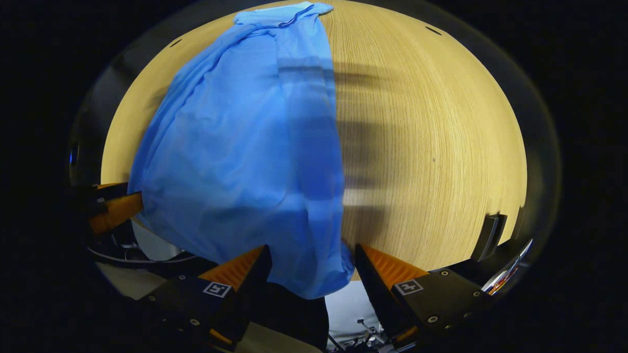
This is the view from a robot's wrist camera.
So how far away from us is the spot at x=211, y=214 in this picture in millimetres? Leave out the unit.
131
Q: distance between the spot at x=184, y=111 and the spot at x=286, y=193 in millimetres? Leave out the unit.
153
What's the depth of the spot at x=286, y=193 in this frame in millimetres? Leave out the unit.
129
From where this photo was taken, how far away is the spot at x=184, y=111 in millimetres? Leave out the unit.
126
Depth reading at the spot at x=277, y=202 in millimetres? Leave out the unit.
129
Give me the direct distance from the spot at x=337, y=214 to the spot at x=277, y=202. I need it in millimetres. Leave out the unit.
48
In this image, is the spot at x=349, y=263 over 200 millimetres away from the camera? Answer yes or no.
No
Range to the spot at x=337, y=214 in millimetres? Leave out the unit.
124
